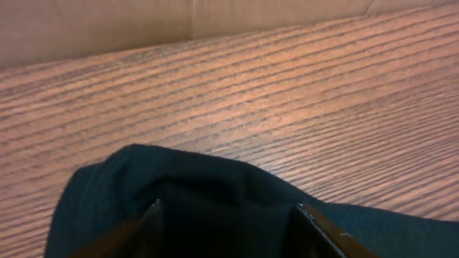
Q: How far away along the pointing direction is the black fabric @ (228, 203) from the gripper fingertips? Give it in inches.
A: 0.6 in.
